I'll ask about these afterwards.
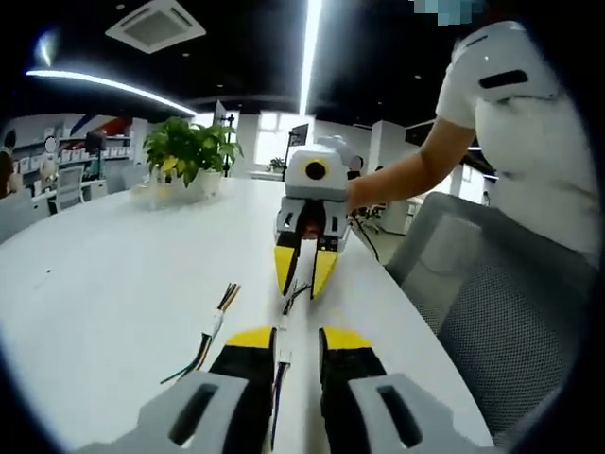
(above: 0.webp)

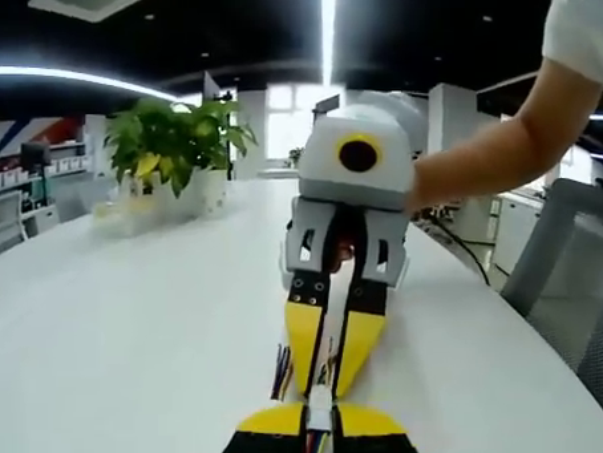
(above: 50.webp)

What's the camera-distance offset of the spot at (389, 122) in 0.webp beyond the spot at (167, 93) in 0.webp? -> approx. 125.1 cm
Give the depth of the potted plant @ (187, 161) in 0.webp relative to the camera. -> approx. 53.5 cm
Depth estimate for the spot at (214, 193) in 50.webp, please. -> approx. 64.3 cm
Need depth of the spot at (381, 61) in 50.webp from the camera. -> approx. 414.3 cm
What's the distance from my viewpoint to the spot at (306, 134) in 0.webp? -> approx. 278.9 cm
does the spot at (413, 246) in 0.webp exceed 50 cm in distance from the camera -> nope
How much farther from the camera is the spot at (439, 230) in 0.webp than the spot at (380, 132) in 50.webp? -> 10.3 cm
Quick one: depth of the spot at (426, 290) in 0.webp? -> approx. 24.3 cm
